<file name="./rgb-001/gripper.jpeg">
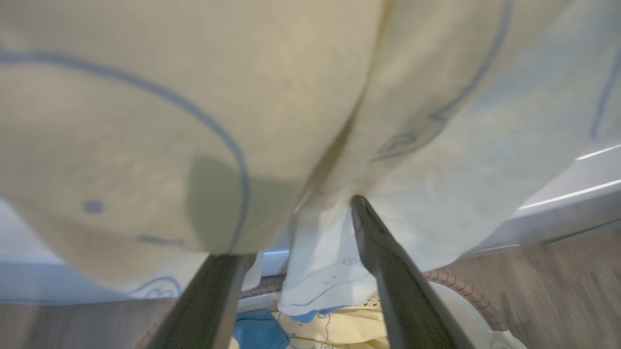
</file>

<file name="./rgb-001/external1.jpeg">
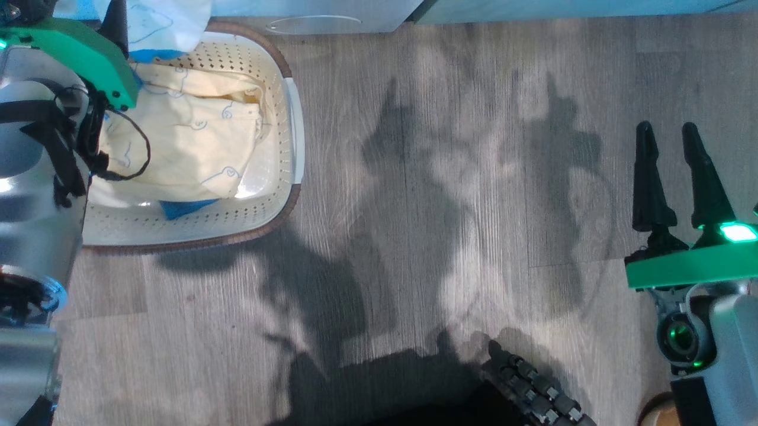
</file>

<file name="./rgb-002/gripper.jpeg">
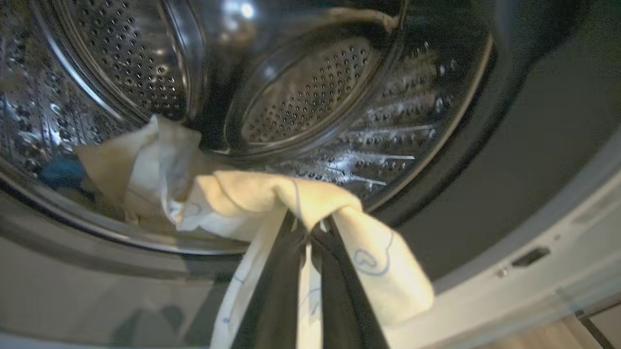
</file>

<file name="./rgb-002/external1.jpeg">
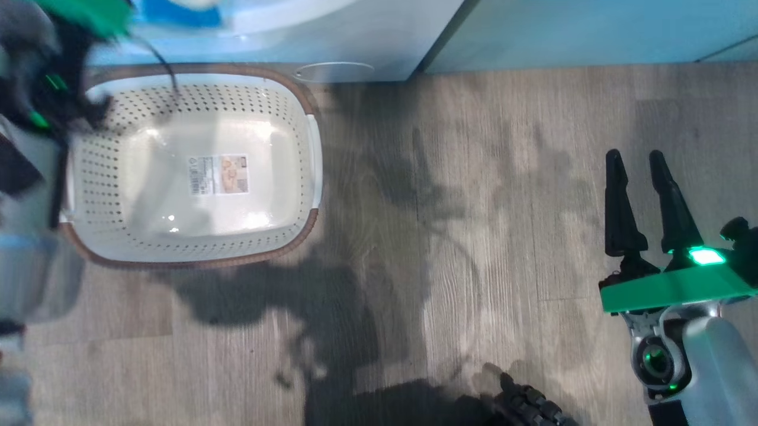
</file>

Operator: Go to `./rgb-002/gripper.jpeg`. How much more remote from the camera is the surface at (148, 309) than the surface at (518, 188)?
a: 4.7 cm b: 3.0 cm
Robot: a
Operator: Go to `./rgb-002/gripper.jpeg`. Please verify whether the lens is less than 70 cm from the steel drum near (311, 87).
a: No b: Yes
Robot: b
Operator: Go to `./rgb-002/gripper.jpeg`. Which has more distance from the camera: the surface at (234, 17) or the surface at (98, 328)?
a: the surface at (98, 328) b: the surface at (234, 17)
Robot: b
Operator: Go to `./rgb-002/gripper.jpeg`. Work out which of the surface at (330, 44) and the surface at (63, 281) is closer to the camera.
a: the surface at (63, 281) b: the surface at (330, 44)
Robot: a
